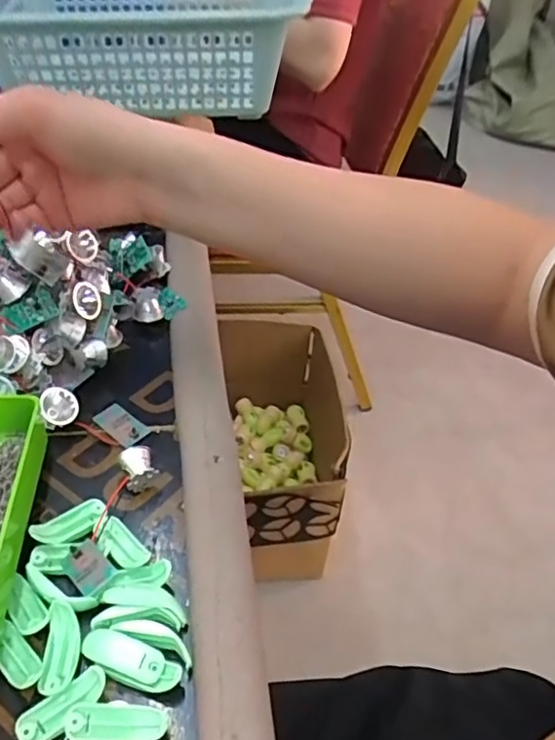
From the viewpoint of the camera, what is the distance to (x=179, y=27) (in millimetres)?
450

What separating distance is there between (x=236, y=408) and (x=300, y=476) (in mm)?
207

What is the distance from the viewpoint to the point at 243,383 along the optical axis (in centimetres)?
128.8

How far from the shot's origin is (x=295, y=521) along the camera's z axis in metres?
0.925

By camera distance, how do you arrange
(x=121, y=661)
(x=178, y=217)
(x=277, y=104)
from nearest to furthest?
(x=121, y=661), (x=178, y=217), (x=277, y=104)

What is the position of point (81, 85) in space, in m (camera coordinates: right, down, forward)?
(-0.152, -0.215, 0.492)

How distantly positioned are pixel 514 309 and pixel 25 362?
0.293 metres

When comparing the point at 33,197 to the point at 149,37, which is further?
the point at 149,37

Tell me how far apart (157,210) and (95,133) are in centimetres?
5.2

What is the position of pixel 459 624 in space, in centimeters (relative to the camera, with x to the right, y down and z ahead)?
(32.4, 45.7, 105.2)

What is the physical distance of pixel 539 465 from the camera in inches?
51.33

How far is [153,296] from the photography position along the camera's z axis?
0.442 metres

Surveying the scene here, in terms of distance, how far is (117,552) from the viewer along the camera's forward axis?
11.98 inches

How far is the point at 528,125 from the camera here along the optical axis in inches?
104.11

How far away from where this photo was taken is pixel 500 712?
1.156 feet

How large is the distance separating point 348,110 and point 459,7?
0.664 feet

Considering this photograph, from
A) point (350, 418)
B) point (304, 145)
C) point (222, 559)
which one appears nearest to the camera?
point (222, 559)

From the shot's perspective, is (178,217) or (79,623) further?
(178,217)

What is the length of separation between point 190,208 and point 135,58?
0.632 ft

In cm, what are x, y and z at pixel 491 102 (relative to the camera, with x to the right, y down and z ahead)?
(84.2, -104.1, 265.1)

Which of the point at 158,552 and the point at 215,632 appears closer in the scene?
the point at 215,632

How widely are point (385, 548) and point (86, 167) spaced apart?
93.0 cm

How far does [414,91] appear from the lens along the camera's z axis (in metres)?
1.063
